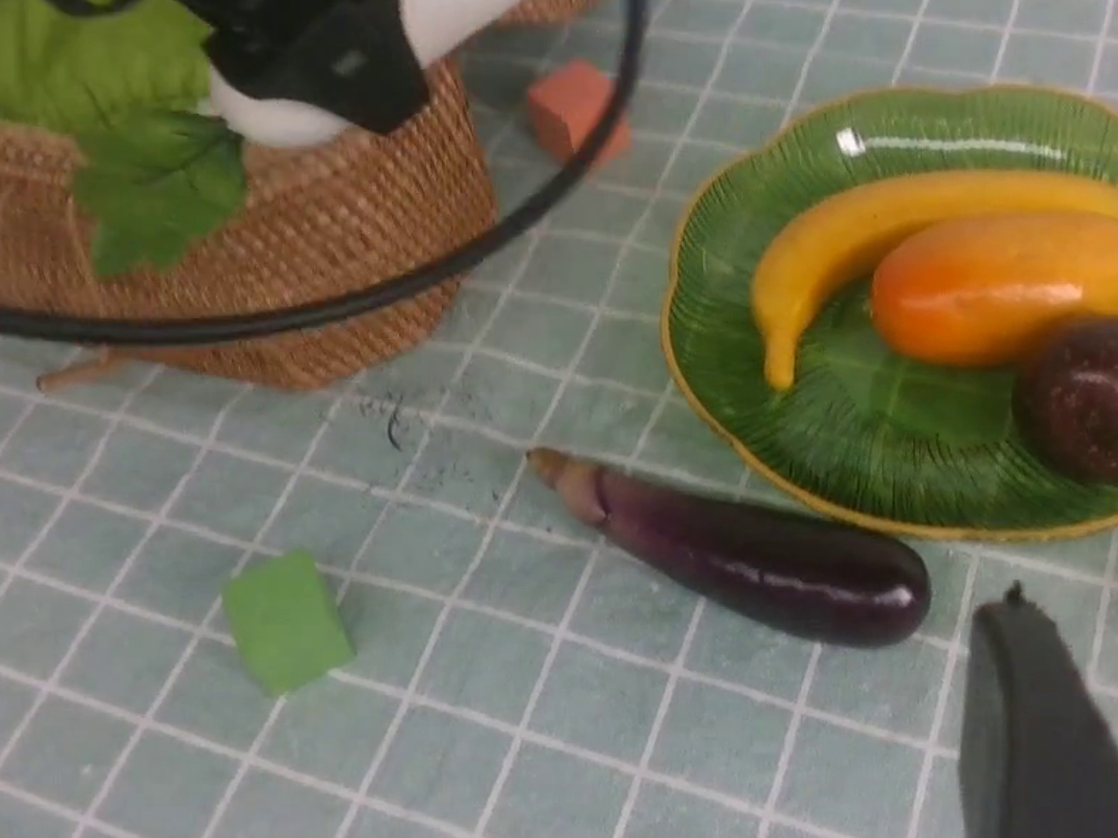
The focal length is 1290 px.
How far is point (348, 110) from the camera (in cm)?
34.5
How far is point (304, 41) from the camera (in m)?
0.331
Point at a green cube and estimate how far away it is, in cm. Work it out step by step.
Location: (287, 631)
Edges: (257, 565), (310, 681)
Span in pixels = √((310 − 257)² + (681 − 565)²) = 128 px
Actual span ≈ 5.0 cm
Distance = focal length × actual span ÷ span in pixels = 1290 × 5.0 ÷ 128 = 50.4 cm
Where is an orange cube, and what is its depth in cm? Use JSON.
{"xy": [566, 98], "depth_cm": 65.6}
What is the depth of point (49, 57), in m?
0.660
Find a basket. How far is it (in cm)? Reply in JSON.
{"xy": [370, 202], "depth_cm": 54.0}
